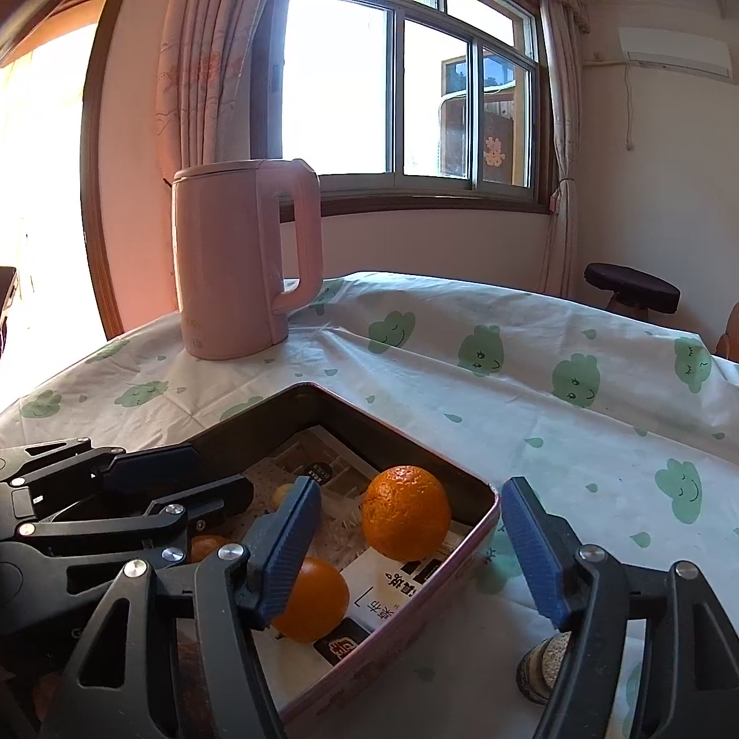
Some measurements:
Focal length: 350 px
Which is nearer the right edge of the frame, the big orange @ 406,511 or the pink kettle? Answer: The big orange.
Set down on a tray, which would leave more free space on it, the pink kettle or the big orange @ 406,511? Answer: The big orange.
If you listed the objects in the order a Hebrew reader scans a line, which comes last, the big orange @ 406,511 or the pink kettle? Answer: The pink kettle.
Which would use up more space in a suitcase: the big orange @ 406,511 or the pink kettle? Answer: The pink kettle.
